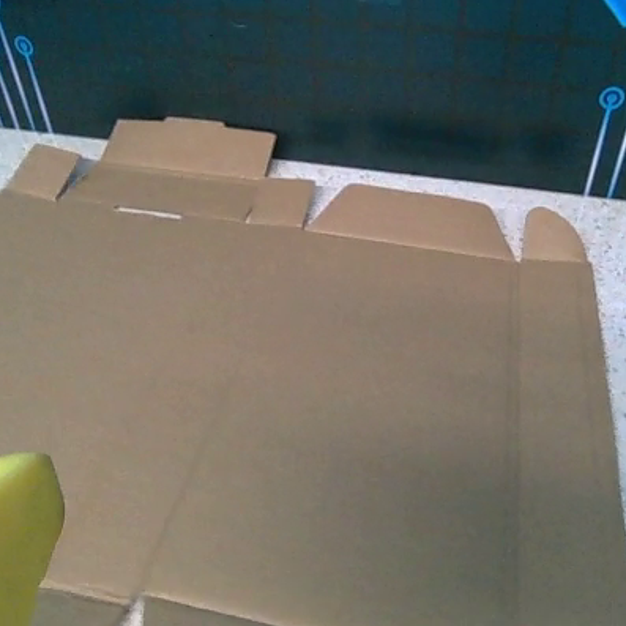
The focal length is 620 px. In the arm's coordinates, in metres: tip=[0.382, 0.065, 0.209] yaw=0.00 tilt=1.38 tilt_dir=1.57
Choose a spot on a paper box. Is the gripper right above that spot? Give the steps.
Paper box: at (290, 391)
Spot straight below the gripper: below the image
Offset right in the image ≈ -0.039 m
Offset up in the image ≈ 0.182 m
Image right, in the arm's axes = (cos(yaw), sin(yaw)) = (cos(0.00), sin(0.00)) = (1.000, 0.000)
Image up, in the arm's axes = (-sin(yaw), cos(yaw)) = (0.000, 1.000)
Move = offset right × image right + offset up × image up = -0.039 × (1.000, 0.000) + 0.182 × (0.000, 1.000) = (-0.039, 0.182) m
New position = tip + move = (0.382, 0.065) + (-0.039, 0.182) = (0.343, 0.247) m
Length of the move = √((-0.039)² + 0.182²) = 0.186 m
Lined up (within 0.02 m)? 0.186 ≥ 0.02, so no
